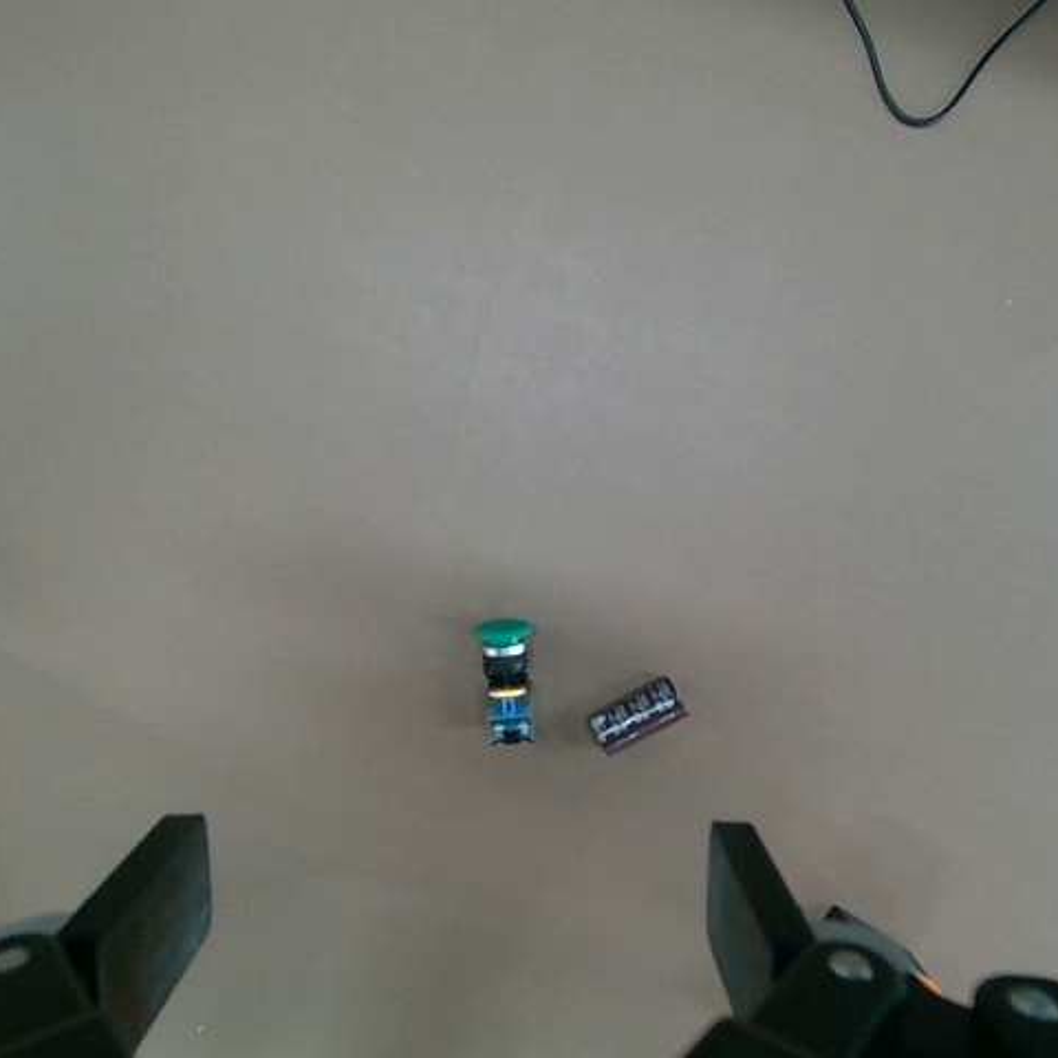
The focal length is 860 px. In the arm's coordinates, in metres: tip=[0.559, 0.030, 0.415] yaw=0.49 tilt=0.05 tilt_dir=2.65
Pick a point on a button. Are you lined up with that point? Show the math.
Button: at (505, 679)
Spot straight below the gripper: (517, 572)
Gap right in the image: about -0.008 m
Gap up in the image: about -0.065 m
Image right, in the arm's axes = (cos(yaw), sin(yaw)) = (cos(0.49), sin(0.49)) = (0.882, 0.471)
Image up, in the arm's axes = (-sin(yaw), cos(yaw)) = (-0.471, 0.882)
Move = gap right * image right + gap up * image up = -0.008 * (0.882, 0.471) + (-0.065) * (-0.471, 0.882) = (0.024, -0.061) m
Goal = tip + move = (0.559, 0.030) + (0.024, -0.061) = (0.583, -0.031) m
Length of the move = sqrt(0.024^2 + (-0.061)^2) = 0.066 m
Lined up (within 0.02 m)? 0.066 >= 0.02, so no
